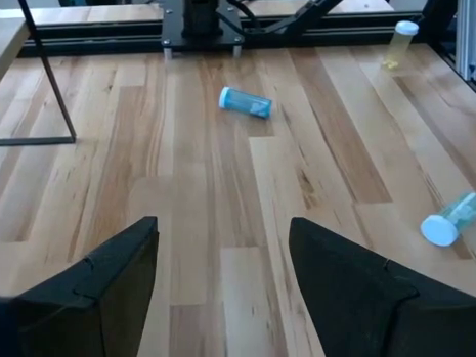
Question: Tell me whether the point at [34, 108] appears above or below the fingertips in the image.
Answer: above

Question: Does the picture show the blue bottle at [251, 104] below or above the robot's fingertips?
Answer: above

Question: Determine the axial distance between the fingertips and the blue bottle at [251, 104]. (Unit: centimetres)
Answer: 31.9cm

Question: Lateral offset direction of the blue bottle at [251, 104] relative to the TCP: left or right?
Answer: right

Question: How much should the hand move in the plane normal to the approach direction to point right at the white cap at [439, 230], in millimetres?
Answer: right by 198mm / down by 87mm

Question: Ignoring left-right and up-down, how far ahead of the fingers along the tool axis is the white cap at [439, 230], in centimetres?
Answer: 15.7cm

